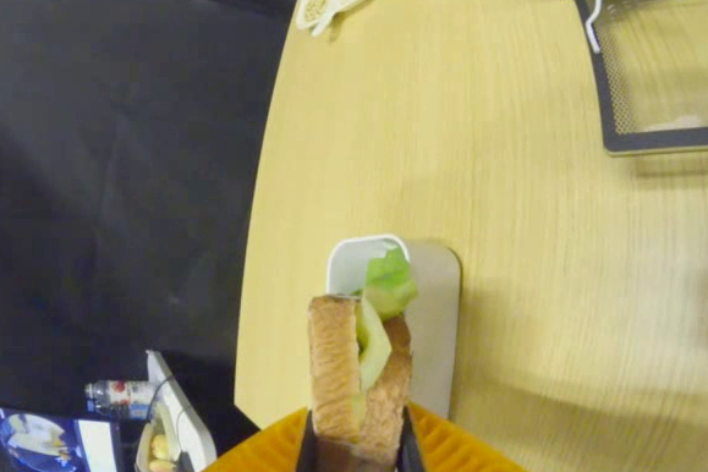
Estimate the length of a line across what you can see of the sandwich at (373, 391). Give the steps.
Physical span ≈ 3.1 cm
Edge pixels: (312, 391), (409, 391)
Span in pixels = 409 - 312 = 97 px
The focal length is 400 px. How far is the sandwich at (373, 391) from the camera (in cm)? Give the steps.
Depth = focal length * physical span / span in pixels = 400 * 3.1 / 97 = 12.8 cm
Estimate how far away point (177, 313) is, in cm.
84.2
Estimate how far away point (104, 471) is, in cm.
59.6
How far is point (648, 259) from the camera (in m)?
0.14
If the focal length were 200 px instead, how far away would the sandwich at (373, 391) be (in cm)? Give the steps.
Depth = focal length * physical span / span in pixels = 200 * 3.1 / 97 = 6.4 cm
